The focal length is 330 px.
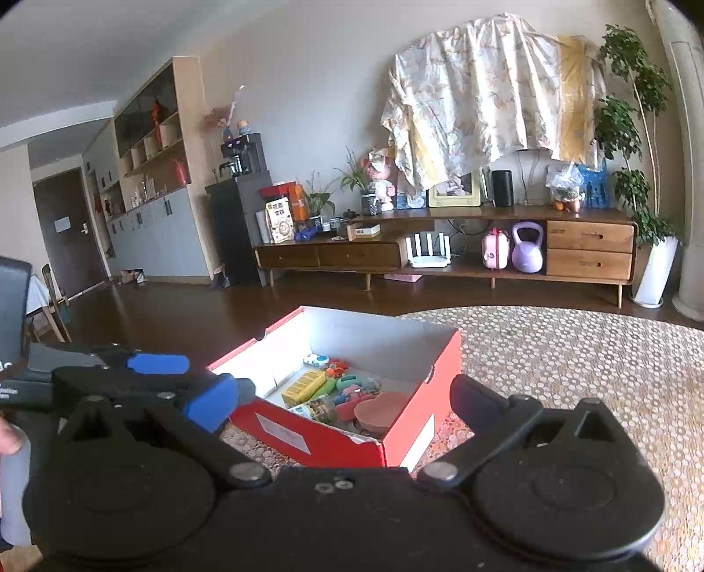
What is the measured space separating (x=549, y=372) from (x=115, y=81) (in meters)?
4.428

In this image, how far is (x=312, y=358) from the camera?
1.905 feet

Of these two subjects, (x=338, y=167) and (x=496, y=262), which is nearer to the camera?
(x=496, y=262)

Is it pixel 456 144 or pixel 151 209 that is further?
pixel 151 209

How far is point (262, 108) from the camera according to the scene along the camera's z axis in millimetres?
2275

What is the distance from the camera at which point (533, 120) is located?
134.1 cm

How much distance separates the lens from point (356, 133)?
203.6 centimetres

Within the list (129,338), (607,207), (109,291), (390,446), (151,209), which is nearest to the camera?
(390,446)

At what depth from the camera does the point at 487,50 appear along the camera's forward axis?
4.269 feet

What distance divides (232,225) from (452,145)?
1755mm

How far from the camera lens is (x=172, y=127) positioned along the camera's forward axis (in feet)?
8.516

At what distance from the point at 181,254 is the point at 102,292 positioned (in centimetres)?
220.2

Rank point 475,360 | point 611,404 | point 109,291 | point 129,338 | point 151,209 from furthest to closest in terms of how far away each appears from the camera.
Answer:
point 109,291, point 151,209, point 129,338, point 475,360, point 611,404

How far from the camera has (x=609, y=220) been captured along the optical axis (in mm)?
1210

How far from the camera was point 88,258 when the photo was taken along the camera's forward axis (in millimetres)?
4190

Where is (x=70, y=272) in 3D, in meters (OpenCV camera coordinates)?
(-4.471, -0.431, 3.898)

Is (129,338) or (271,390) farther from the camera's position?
(129,338)

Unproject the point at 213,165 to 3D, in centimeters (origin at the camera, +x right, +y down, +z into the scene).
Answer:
(-122.8, -123.9, 268.0)

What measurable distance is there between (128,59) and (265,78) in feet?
5.711

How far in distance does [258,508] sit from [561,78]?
2043mm

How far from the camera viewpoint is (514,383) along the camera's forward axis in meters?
0.434

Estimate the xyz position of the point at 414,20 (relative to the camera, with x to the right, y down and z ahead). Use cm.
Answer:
(42.1, -172.5, 145.0)

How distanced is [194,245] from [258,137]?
3.937 ft
